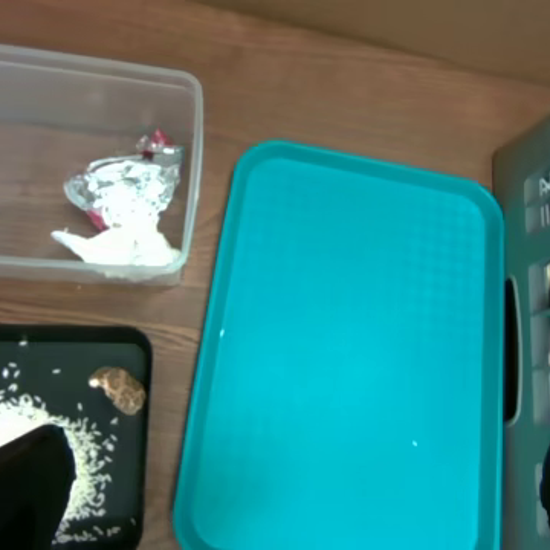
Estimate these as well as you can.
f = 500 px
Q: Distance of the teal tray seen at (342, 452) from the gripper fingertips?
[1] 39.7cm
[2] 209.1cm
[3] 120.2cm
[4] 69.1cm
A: [1]
